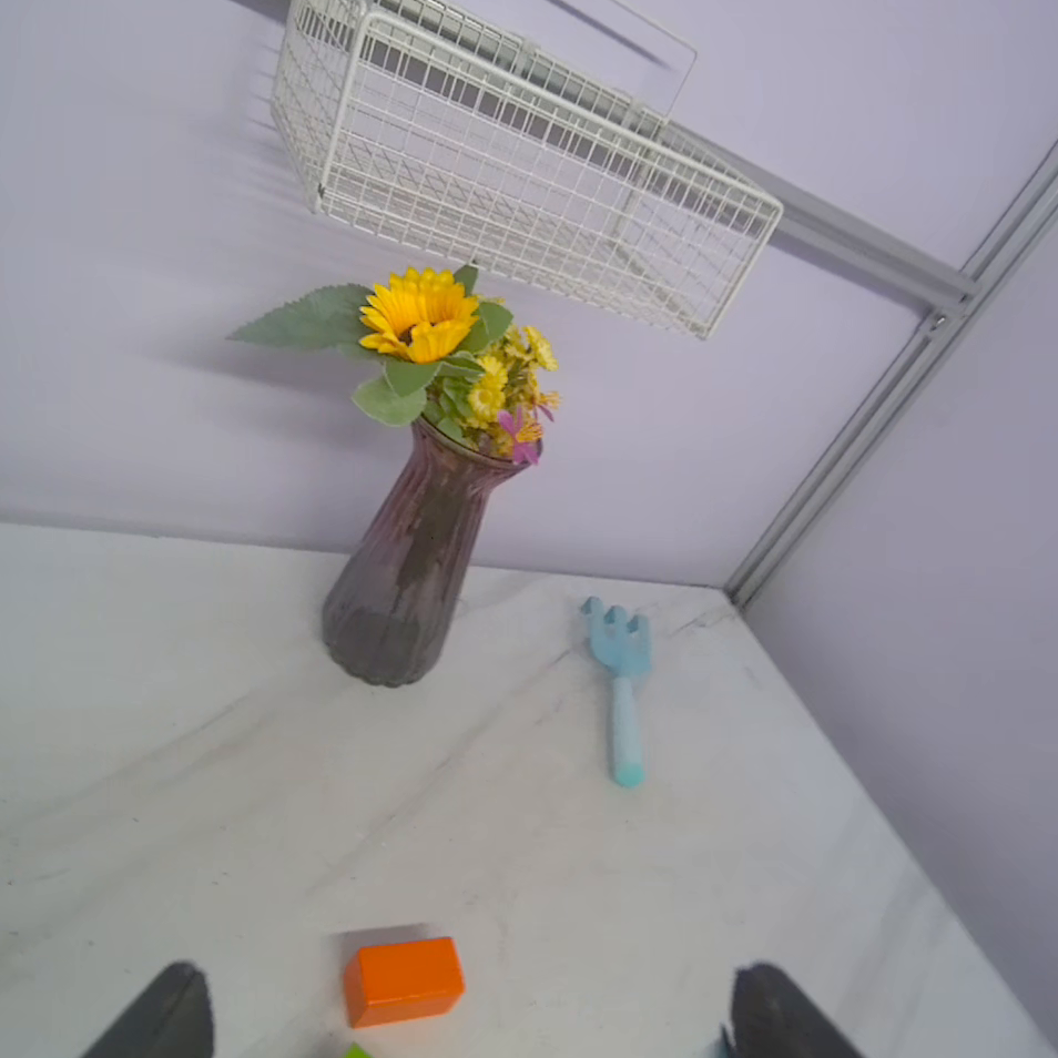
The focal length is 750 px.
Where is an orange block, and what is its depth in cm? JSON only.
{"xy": [404, 978], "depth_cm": 40.8}
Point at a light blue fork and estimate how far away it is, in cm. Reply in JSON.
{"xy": [619, 632], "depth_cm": 73.4}
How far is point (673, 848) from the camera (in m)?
0.603
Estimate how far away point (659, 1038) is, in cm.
48.1
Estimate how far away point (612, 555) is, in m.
0.863
